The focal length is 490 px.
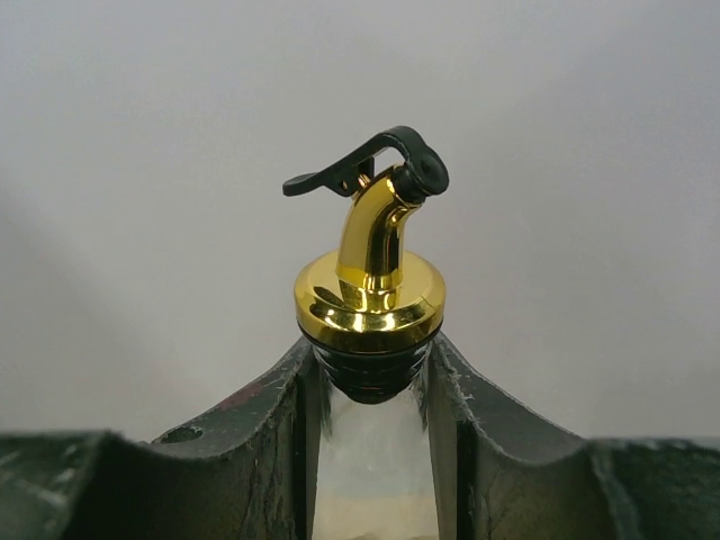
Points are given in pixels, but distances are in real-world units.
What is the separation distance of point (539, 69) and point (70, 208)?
0.409 meters

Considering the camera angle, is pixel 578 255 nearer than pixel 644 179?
No

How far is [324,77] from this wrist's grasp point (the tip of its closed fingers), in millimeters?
267

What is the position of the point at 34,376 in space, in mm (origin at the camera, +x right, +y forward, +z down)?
(-373, 577, 122)

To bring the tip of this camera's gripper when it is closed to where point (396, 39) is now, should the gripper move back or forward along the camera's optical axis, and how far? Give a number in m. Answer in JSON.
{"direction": "forward", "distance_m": 0.190}

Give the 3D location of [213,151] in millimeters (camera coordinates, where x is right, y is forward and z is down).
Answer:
(-117, 400, -95)

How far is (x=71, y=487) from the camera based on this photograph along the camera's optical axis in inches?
1.30

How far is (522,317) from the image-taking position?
1.461ft

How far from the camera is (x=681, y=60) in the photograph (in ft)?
1.041

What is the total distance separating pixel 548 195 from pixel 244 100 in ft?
0.812

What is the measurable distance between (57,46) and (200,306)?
9.54 inches

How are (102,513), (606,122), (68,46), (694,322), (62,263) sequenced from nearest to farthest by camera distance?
(102,513) < (606,122) < (68,46) < (694,322) < (62,263)

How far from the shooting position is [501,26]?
325 millimetres

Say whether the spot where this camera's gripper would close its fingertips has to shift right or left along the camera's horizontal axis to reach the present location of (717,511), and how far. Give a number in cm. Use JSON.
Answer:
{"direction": "right", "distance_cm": 1.8}

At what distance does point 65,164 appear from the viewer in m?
0.424

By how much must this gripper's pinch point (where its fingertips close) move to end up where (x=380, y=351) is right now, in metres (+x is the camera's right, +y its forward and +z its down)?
(-0.001, -0.046, -0.004)

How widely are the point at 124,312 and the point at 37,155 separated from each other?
6.48 inches

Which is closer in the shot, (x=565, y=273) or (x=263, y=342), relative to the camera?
(x=565, y=273)

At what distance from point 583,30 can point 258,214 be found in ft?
0.932

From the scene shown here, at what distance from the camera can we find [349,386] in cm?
9.8

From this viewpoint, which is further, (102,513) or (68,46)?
(68,46)

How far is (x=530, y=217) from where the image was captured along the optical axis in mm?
392

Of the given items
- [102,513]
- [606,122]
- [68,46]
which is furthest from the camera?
[68,46]

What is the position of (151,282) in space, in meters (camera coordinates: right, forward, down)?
(-0.200, 0.480, 0.013)

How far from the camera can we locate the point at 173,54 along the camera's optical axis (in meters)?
0.364

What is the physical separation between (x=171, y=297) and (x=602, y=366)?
0.430 m

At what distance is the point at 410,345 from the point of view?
0.103 metres
